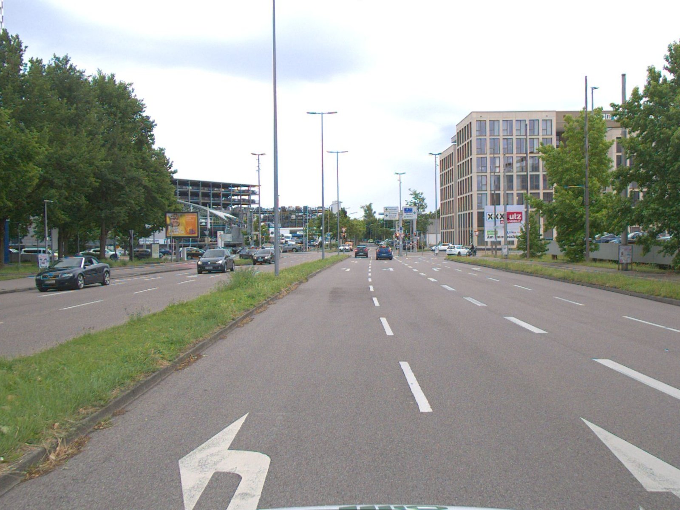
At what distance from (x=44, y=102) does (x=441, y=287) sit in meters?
38.1

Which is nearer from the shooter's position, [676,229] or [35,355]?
[35,355]

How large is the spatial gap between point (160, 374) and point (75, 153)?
47.6 metres

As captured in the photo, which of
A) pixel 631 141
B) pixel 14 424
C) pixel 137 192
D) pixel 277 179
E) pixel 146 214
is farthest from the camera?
pixel 146 214

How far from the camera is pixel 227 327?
39.9 feet

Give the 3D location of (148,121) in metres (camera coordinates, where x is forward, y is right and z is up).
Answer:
(77.43, -21.52, 14.26)

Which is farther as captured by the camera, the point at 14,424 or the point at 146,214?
the point at 146,214

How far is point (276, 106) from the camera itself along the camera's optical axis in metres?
28.7

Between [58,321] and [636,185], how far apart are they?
2709 centimetres

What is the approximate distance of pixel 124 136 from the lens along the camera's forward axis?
70762mm

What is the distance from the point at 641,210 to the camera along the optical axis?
31519 millimetres

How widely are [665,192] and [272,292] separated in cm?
2190

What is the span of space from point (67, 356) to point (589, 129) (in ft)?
148

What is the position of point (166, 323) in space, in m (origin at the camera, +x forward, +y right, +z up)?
(11.40, -2.85, -1.08)

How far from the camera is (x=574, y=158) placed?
48.1 m

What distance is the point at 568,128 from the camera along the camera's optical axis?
48152 millimetres

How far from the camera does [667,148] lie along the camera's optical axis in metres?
31.4

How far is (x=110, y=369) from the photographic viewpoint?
702 cm

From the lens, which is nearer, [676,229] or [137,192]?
[676,229]

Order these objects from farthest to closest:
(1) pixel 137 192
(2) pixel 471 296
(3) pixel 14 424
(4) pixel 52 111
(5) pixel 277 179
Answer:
(1) pixel 137 192
(4) pixel 52 111
(5) pixel 277 179
(2) pixel 471 296
(3) pixel 14 424

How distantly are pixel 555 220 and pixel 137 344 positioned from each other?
4500 cm

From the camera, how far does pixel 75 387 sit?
5.97 metres

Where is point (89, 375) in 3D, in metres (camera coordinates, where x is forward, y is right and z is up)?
(6.61, -2.39, -1.09)
